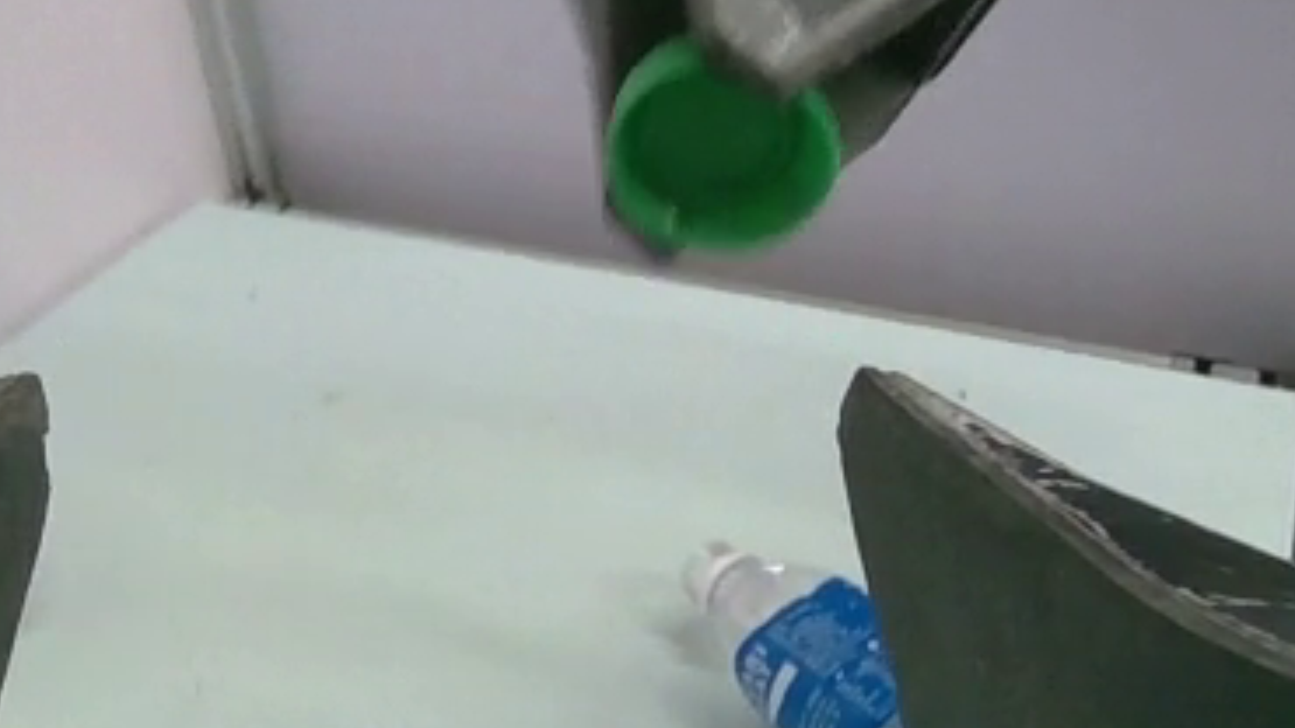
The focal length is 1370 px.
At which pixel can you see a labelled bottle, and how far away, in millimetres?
x=820, y=673, 483 millimeters
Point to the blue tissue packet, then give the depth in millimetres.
This image doesn't seem to have a blue tissue packet in it.
